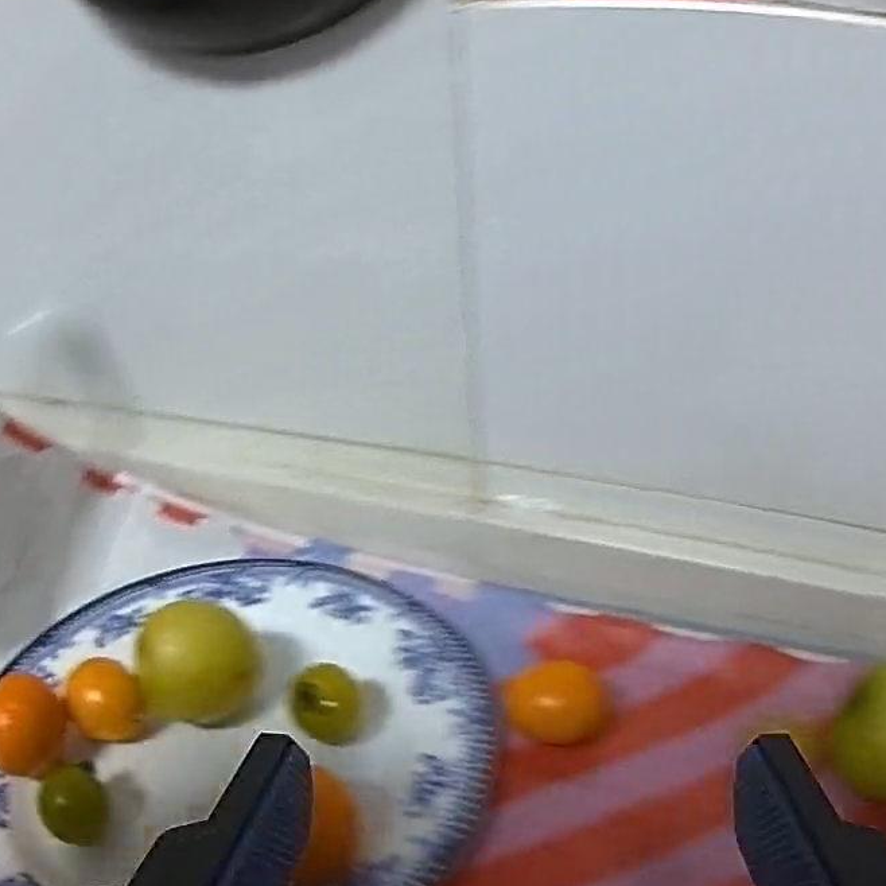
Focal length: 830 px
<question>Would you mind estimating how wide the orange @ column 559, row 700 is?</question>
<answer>1.5 inches</answer>
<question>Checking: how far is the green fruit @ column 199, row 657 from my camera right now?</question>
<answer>11.2 inches</answer>
